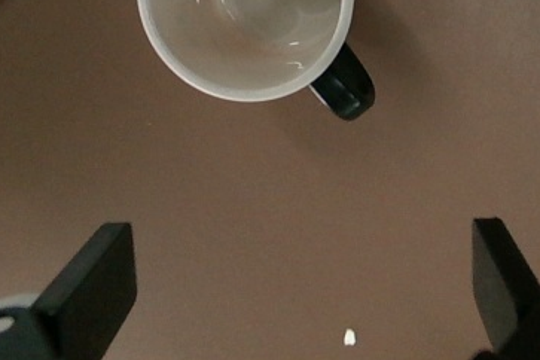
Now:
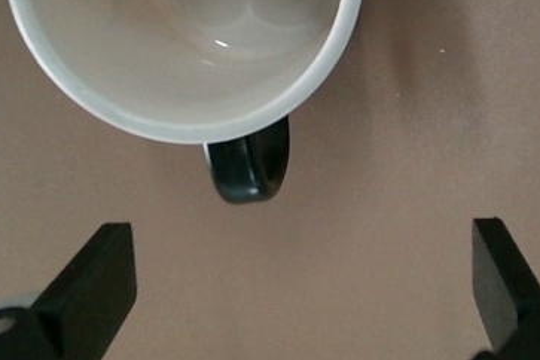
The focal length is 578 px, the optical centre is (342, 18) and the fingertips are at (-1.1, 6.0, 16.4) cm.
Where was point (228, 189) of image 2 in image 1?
[340, 110]
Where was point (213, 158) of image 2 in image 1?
[320, 93]
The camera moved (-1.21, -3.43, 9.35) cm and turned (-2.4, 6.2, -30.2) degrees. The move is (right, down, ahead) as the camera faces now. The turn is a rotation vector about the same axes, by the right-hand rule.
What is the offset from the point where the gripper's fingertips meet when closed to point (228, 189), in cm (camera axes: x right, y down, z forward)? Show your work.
Same point in image 1: (340, 110)
Lens distortion: small
Without the rotation = (340, 110) rotated by (2.4, -6.2, 30.2) degrees = (240, 58)
Shift in y = 58 - 189 = -131 px
Pixels from centre = 58 - 18 = 40 px
Depth = (focal length × move down - pixels from centre × move ahead) / shift = (578 × (-3.43) - 40 × 9.35) / (-131) = (-1982.54 - 374) / (-131) = -2356.54 / (-131) = 18.0 cm
Right of the camera = (x - centre x) × depth / focal length = (228 - 342) × 18.0 / 578 = -3.6 cm
Down from the camera = (y - centre y) × depth / focal length = (189 - 18) × 18.0 / 578 = 5.3 cm
Offset = (right, down, depth) - fingertips = (-3.6, 5.3, 18.0) - (-1.1, 6.0, 16.4) = (-2.5, -0.7, 1.6) cm
Between the fingers? no
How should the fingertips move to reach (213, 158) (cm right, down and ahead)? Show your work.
Same point in image 1: (320, 93)
Lens distortion: small
Without the rotation = (320, 93) rotated by (2.4, -6.2, 30.2) degrees = (231, 33)
Shift in y = 33 - 158 = -125 px
Pixels from centre = 33 - 18 = 15 px
Depth = (focal length × move down - pixels from centre × move ahead) / shift = (578 × (-3.43) - 15 × 9.35) / (-125) = (-1982.54 - 140.25) / (-125) = -2122.79 / (-125) = 17.0 cm
Right of the camera = (x - centre x) × depth / focal length = (213 - 342) × 17.0 / 578 = -3.8 cm
Down from the camera = (y - centre y) × depth / focal length = (158 - 18) × 17.0 / 578 = 4.1 cm
Offset = (right, down, depth) - fingertips = (-3.8, 4.1, 17.0) - (-1.1, 6.0, 16.4) = (-2.7, -1.9, 0.6) cm
Between the fingers? maybe
